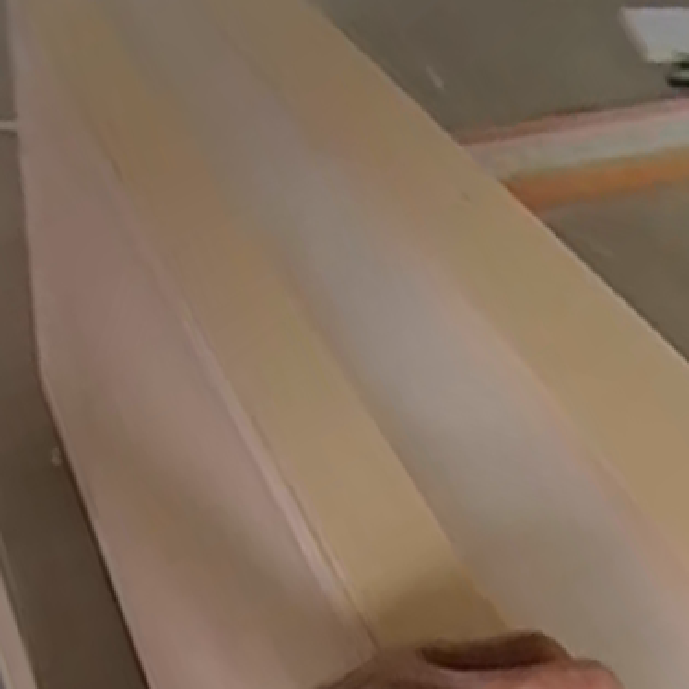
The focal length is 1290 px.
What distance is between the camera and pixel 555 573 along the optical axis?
415 mm

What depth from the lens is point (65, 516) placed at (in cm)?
86.3

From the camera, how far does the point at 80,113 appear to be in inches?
30.78

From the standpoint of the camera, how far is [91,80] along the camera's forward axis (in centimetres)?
77.4

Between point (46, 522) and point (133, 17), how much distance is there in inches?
13.46

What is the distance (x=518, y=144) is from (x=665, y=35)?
31.0 cm

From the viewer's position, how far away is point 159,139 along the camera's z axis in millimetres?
794

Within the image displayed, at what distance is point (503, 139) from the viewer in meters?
1.268

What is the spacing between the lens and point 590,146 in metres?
1.291

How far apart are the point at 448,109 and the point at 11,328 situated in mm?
531

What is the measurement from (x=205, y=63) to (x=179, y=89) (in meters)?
0.023

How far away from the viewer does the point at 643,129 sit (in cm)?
130.9

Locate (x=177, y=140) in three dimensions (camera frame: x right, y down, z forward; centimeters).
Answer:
(-10.4, -12.8, 80.0)

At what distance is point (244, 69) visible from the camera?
783 millimetres

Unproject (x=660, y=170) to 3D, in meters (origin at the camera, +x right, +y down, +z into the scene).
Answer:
(0.314, -0.174, 1.275)

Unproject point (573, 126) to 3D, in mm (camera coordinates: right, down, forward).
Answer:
(235, -224, 1310)
